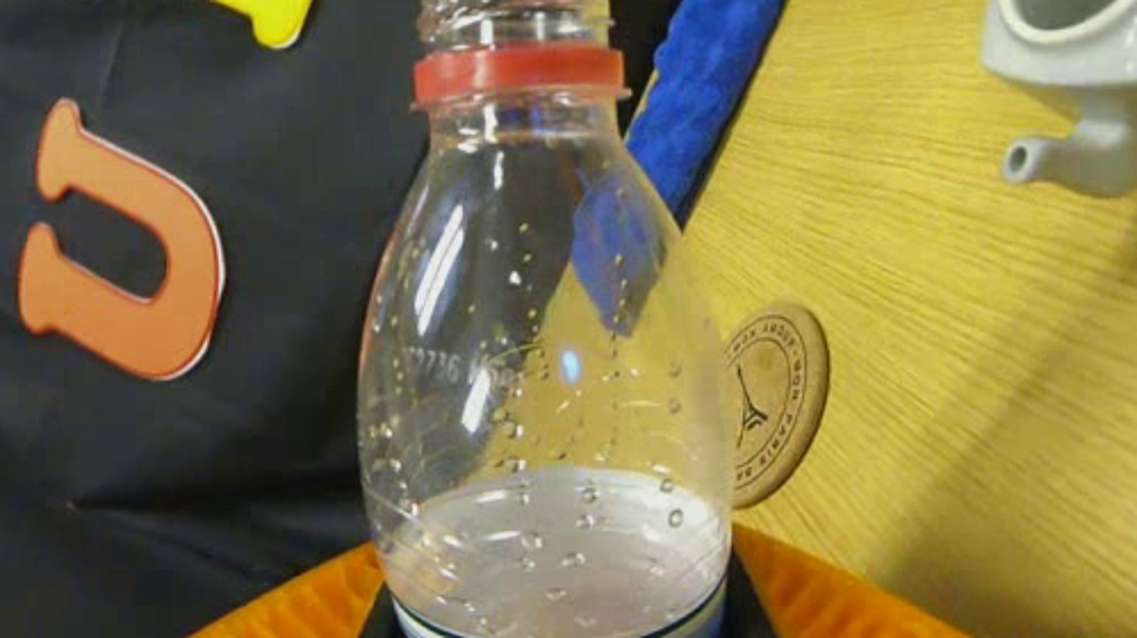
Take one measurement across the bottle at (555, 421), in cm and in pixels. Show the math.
True span ≈ 5.3 cm
Edge pixels: (358, 421), (732, 421)
Span in the image = 732 - 358 = 374 px
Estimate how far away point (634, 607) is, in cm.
8.6
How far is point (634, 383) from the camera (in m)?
0.090
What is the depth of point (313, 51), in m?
0.565
